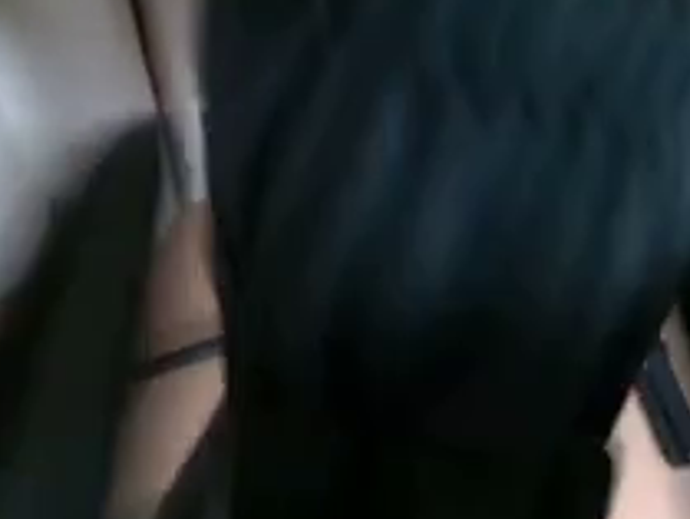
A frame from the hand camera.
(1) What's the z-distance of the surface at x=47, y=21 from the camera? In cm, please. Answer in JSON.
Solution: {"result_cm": 69.9}
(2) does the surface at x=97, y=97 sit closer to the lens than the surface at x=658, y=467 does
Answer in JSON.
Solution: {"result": true}
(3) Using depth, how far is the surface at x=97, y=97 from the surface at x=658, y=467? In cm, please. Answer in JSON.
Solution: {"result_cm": 74.4}
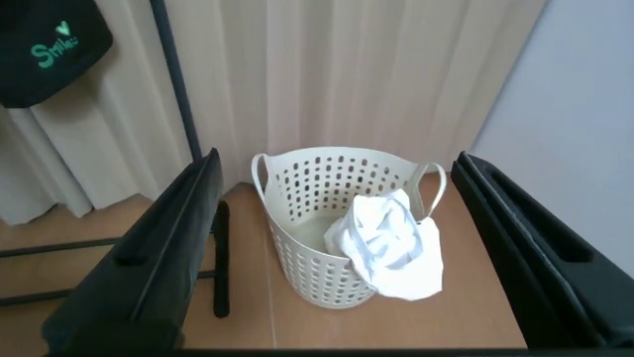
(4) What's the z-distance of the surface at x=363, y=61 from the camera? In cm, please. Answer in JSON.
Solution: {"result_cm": 94.0}
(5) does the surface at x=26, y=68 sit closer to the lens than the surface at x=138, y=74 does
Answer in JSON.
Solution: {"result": true}
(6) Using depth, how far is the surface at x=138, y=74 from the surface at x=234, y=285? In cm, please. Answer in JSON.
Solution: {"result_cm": 65.4}
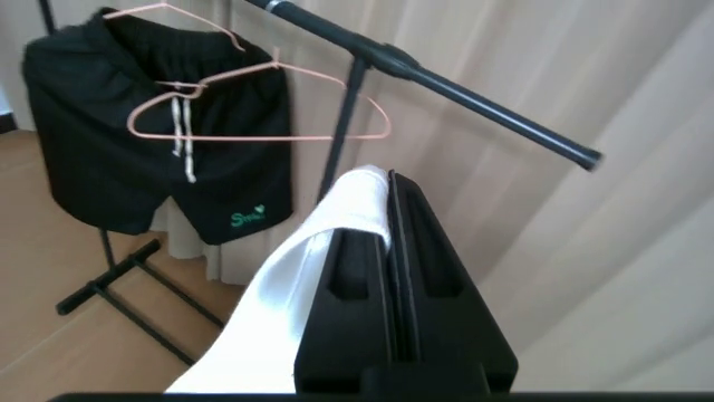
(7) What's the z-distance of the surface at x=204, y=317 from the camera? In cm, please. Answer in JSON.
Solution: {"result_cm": 136.6}
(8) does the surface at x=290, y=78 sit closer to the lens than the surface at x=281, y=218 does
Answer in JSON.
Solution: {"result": true}
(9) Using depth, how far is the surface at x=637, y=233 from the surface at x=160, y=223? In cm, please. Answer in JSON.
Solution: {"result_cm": 159.9}
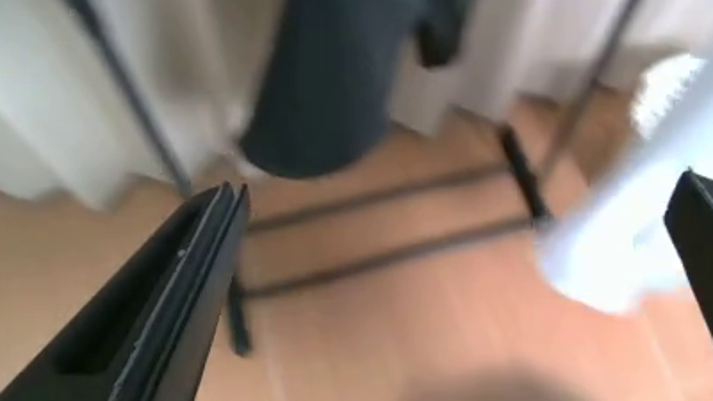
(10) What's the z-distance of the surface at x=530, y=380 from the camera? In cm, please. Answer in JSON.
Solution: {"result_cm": 122.9}
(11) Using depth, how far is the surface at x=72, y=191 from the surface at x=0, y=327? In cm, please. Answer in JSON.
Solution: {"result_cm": 32.5}
